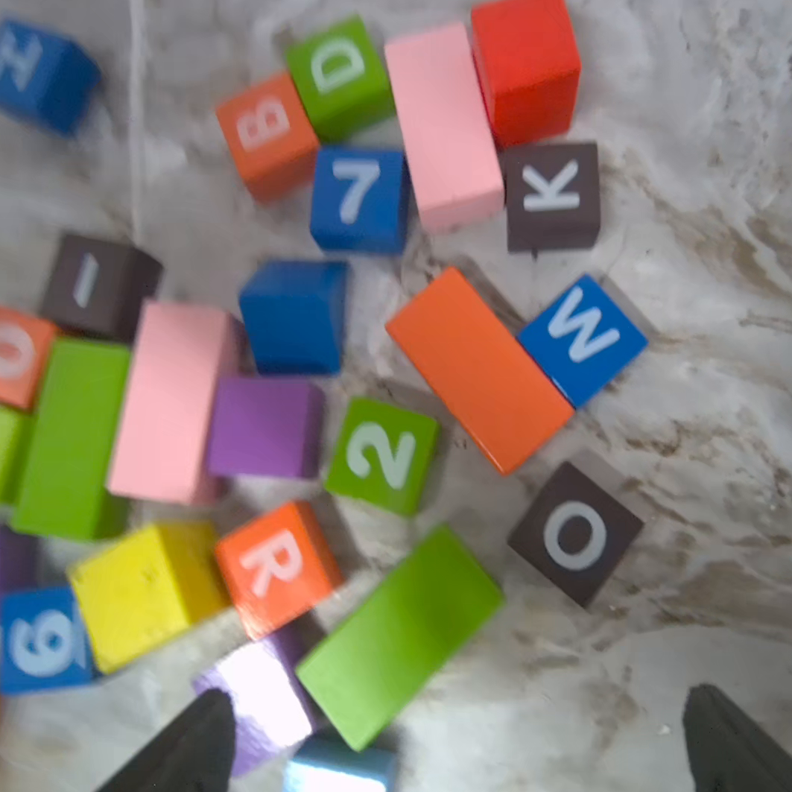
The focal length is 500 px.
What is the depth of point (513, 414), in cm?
15.3
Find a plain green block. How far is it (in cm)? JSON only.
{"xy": [375, 662], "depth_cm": 14.7}
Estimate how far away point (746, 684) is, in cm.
15.3
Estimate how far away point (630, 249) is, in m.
0.17
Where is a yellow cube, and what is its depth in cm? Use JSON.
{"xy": [151, 585], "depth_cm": 13.9}
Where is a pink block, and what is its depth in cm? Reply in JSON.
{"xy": [449, 144], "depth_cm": 16.6}
